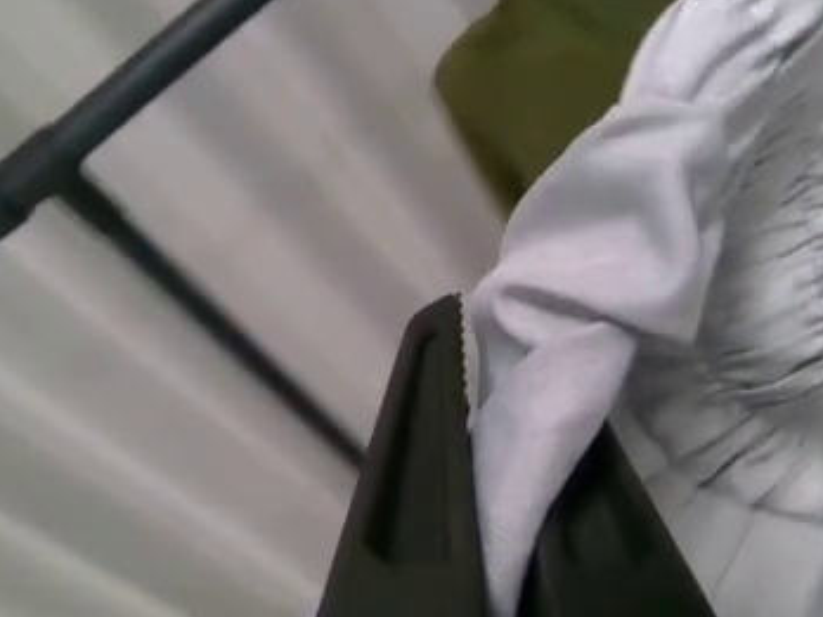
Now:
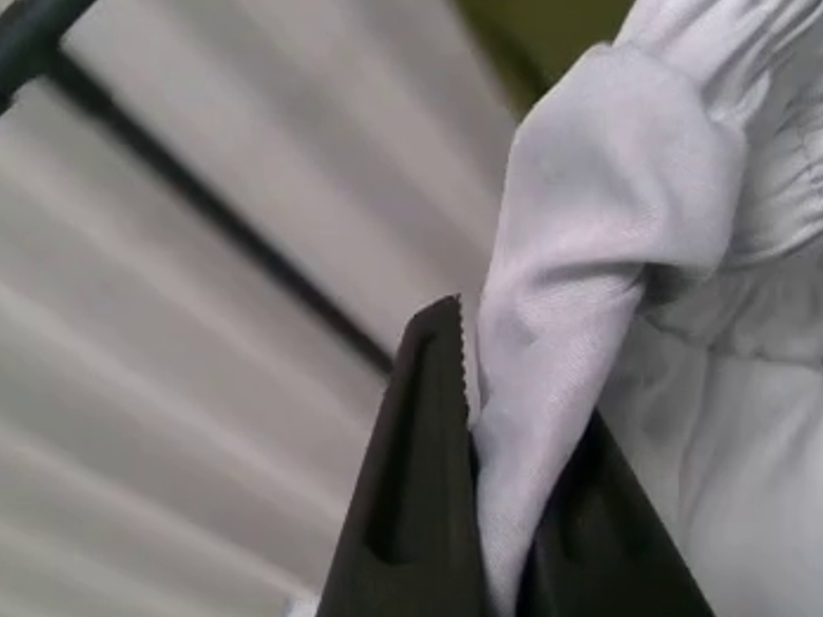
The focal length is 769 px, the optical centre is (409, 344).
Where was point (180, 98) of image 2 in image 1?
[176, 185]
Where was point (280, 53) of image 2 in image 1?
[274, 147]
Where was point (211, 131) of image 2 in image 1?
[204, 217]
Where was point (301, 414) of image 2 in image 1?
[277, 493]
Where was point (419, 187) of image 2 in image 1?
[403, 277]
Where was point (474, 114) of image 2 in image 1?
[458, 212]
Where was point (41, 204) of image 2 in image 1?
[32, 281]
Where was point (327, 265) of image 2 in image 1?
[310, 348]
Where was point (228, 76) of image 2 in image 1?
[223, 167]
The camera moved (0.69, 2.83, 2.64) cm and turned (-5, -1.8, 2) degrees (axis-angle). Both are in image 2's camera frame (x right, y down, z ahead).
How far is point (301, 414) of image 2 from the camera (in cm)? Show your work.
Same point in image 1: (277, 493)
Lens distortion: small
Without the rotation = (277, 493) rotated by (5, 1.8, -2) degrees = (307, 428)
Disparity in y = 428 - 414 = 14 px
Pixels from centre = 428 - 344 = 84 px
Depth = (focal length × move down - pixels from centre × move ahead) / disparity = (769 × 2.83 - 84 × 2.64) / 14 = (2176.27 - 221.76) / 14 = 1954.51 / 14 = 139.6 cm
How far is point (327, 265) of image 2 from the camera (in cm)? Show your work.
Same point in image 1: (310, 348)
Lens distortion: small
Without the rotation = (310, 348) rotated by (5, 1.8, -2) degrees = (333, 284)
Disparity in y = 284 - 265 = 19 px
Pixels from centre = 284 - 344 = -60 px
Depth = (focal length × move down - pixels from centre × move ahead) / disparity = (769 × 2.83 - (-60) × 2.64) / 19 = (2176.27 - (-158.4)) / 19 = 2334.67 / 19 = 122.9 cm
